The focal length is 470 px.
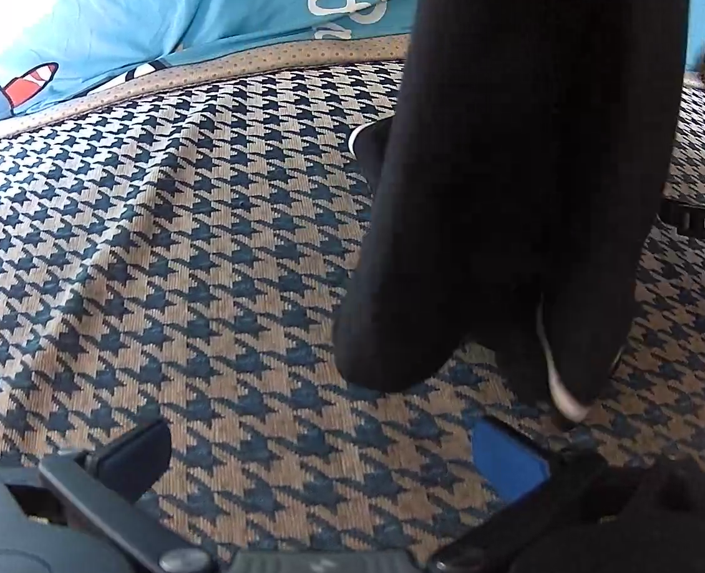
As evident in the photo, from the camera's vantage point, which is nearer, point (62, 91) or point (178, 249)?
point (178, 249)

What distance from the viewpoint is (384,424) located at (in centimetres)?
12.2

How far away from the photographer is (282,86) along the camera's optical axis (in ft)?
0.744

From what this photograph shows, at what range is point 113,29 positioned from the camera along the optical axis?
23.1cm

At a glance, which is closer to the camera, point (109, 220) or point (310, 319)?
point (310, 319)

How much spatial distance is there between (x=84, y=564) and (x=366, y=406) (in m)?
0.087

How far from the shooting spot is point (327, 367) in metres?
0.132

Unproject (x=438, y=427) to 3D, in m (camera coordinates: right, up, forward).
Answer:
(0.024, -0.038, 0.122)

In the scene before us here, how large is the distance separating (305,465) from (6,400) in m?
0.101

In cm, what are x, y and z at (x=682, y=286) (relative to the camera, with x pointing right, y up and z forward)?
(13.4, 0.2, 15.4)

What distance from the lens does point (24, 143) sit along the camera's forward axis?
0.203 m

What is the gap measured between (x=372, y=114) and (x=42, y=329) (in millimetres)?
167

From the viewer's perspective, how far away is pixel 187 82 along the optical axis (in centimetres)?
23.4

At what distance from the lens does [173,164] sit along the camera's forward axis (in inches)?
7.28

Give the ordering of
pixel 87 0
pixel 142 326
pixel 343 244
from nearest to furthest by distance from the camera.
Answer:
1. pixel 142 326
2. pixel 343 244
3. pixel 87 0

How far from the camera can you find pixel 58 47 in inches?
8.84

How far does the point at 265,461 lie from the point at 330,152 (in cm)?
12.8

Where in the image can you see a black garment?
(516,163)
